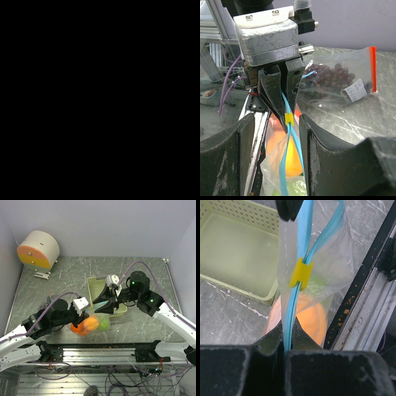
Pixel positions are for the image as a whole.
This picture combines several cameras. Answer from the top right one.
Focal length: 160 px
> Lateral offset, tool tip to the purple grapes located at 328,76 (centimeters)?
right 12.8 cm
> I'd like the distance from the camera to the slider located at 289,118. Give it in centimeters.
17.7 cm
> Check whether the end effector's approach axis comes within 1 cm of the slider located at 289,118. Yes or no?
no
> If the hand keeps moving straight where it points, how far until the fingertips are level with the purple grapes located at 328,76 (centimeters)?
24.3 cm
